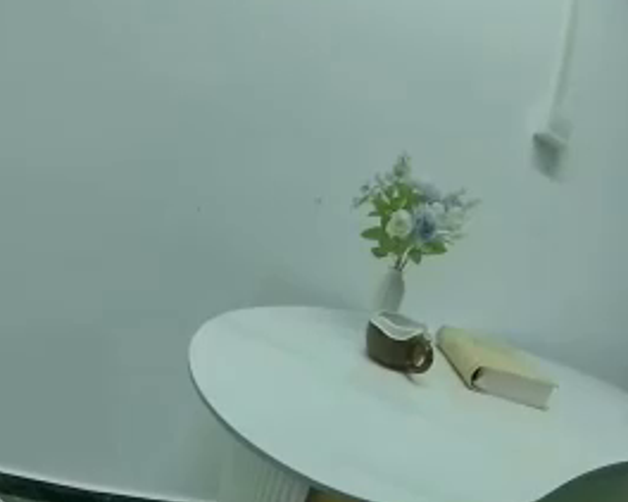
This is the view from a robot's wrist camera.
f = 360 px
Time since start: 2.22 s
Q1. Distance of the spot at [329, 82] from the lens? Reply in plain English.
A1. That's 0.757m.

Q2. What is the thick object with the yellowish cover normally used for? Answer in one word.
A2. Reading

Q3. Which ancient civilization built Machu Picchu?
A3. Machu Picchu was built by the Inca.

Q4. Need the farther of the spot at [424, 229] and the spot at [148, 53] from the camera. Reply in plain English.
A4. The more distant is the spot at [148, 53].

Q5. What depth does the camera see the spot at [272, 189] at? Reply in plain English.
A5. Somewhere near 0.764m.

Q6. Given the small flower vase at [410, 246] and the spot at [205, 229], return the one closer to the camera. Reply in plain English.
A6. Closer: the small flower vase at [410, 246]

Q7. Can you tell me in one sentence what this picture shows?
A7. A white table with rounded edges stands by a pale wall, holding a vase of flowers, a brown mug and a thick book.

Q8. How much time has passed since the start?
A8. 2.22 s

